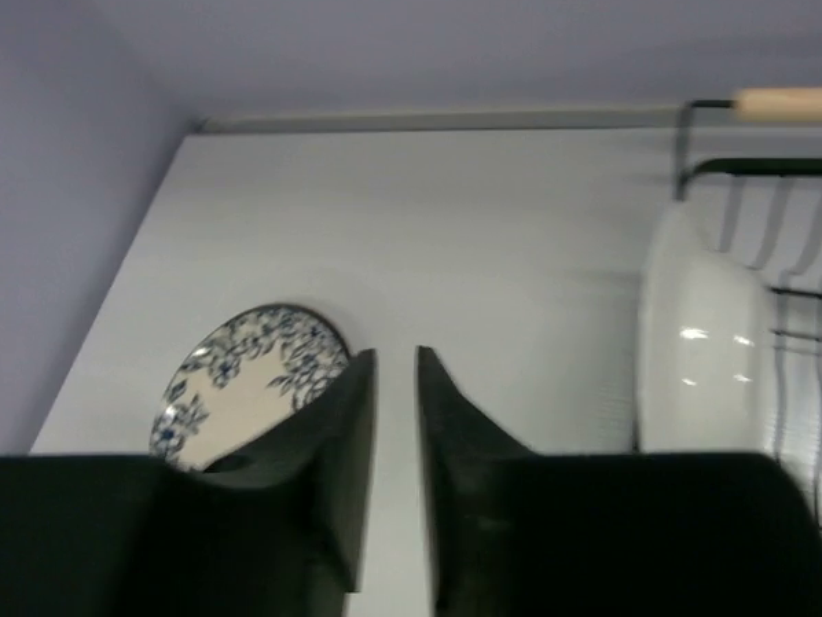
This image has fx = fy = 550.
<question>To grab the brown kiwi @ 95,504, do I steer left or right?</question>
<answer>I'd need a view that shows the brown kiwi, and this one doesn't.</answer>
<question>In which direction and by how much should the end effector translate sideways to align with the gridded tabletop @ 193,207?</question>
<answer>I can't tell, because I don't see any gridded tabletop.</answer>
